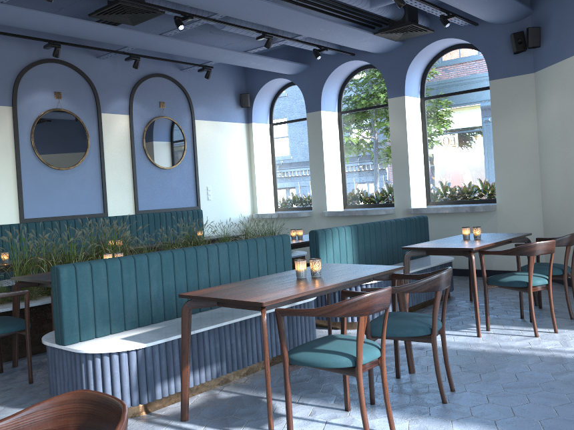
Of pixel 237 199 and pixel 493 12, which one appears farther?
pixel 237 199

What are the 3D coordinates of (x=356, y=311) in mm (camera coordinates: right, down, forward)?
(346, 476, 2944)

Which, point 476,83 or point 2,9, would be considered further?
point 476,83

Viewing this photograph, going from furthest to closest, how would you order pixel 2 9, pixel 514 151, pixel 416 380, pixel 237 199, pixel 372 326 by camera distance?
pixel 237 199, pixel 514 151, pixel 2 9, pixel 416 380, pixel 372 326

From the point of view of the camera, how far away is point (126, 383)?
141 inches

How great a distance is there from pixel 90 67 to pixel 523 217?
253 inches

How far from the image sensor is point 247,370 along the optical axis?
4361 millimetres

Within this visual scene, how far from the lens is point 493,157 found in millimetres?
8517

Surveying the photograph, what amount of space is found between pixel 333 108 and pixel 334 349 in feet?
24.5

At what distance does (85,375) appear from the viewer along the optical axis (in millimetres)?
3620

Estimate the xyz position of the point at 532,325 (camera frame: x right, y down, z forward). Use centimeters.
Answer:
(219, 99, 531)

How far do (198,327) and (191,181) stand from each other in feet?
20.3

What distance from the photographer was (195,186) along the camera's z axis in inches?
395

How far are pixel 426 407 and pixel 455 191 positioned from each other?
232 inches

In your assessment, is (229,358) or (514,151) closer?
(229,358)

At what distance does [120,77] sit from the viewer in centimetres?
896

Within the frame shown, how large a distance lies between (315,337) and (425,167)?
4978 millimetres

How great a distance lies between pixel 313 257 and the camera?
5691mm

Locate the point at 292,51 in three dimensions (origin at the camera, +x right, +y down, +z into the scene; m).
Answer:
(0.10, -2.83, 10.19)

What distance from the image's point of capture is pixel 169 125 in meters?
9.62

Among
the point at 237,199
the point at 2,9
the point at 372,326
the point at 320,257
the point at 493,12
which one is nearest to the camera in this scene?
the point at 372,326

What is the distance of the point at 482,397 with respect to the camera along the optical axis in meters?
3.63

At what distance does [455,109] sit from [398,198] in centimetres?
158
